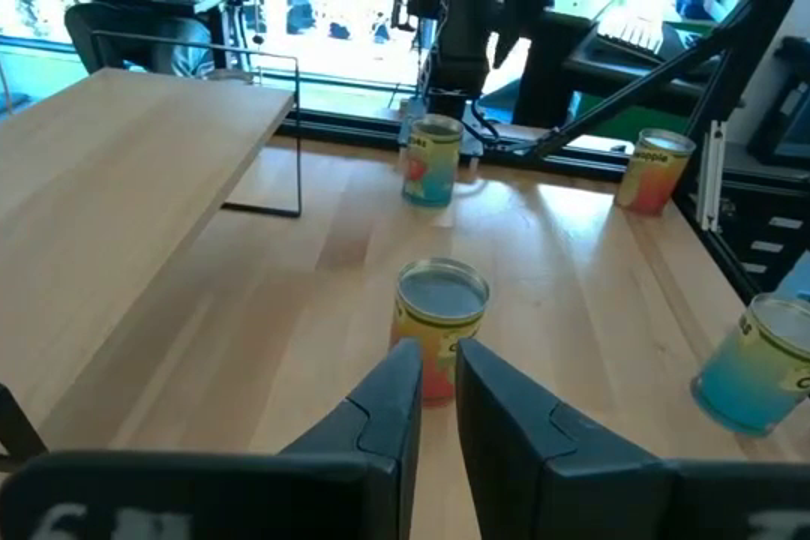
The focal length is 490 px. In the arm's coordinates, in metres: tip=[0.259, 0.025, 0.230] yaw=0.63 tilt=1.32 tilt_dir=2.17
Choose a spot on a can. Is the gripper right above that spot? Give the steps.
Can: at (788, 345)
Where the gripper would land: below the image
Gap right in the image ≈ 0.288 m
Gap up in the image ≈ 0.175 m
Image right, in the arm's axes = (cos(yaw), sin(yaw)) = (cos(0.63), sin(0.63)) = (0.808, 0.589)
Image up, in the arm's axes = (-sin(yaw), cos(yaw)) = (-0.589, 0.808)
Move = gap right × image right + gap up × image up = 0.288 × (0.808, 0.589) + 0.175 × (-0.589, 0.808) = (0.130, 0.311) m
Goal = tip + move = (0.259, 0.025) + (0.130, 0.311) = (0.389, 0.336) m
Length of the move = √(0.130² + 0.311²) = 0.337 m
Lined up (within 0.02 m)? 0.337 ≥ 0.02, so no
